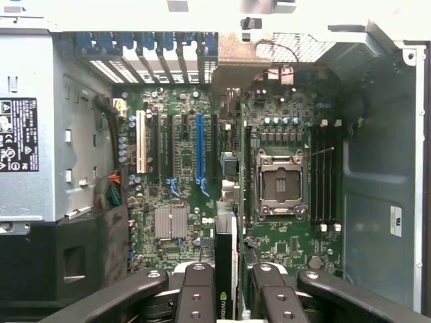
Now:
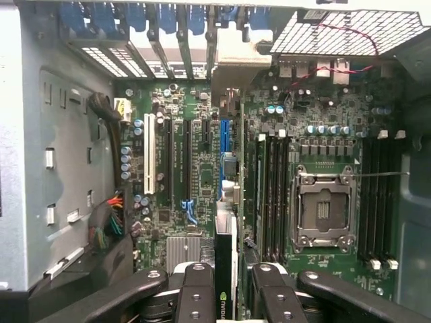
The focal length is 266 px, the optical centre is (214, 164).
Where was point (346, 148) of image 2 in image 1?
[297, 135]
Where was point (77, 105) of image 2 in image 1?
[86, 102]
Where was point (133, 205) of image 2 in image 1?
[128, 183]
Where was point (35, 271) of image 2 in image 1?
[59, 210]
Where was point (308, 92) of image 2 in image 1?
[264, 91]
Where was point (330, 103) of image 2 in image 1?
[282, 99]
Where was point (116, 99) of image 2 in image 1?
[114, 99]
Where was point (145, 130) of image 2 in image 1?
[137, 123]
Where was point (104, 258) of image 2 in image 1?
[105, 213]
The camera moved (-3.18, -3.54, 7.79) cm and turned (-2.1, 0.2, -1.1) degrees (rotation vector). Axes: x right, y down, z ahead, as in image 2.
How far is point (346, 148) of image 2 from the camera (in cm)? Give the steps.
Same point in image 1: (297, 135)
Lens distortion: small
Without the rotation = (297, 135) rotated by (2.1, -0.2, 1.1) degrees = (297, 127)
Disparity in x = 297 - 346 = -49 px
Pixels from centre = 297 - 214 = 83 px
Depth = (focal length * move right - pixels from centre * move ahead) / disparity = (266 * (-3.18) - 83 * 7.79) / (-49) = (-845.88 - 646.57) / (-49) = -1492.45 / (-49) = 30.5 cm
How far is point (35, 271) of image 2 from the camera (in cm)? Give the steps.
Same point in image 1: (59, 210)
Lens distortion: small
Without the rotation = (59, 210) rotated by (2.1, -0.2, 1.1) degrees = (58, 197)
Disparity in y = 197 - 271 = -74 px
Pixels from centre = 197 - 164 = 33 px
Depth = (focal length * move down - pixels from centre * move ahead) / disparity = (266 * (-3.54) - 33 * 7.79) / (-74) = (-941.64 - 257.07) / (-74) = -1198.71 / (-74) = 16.2 cm
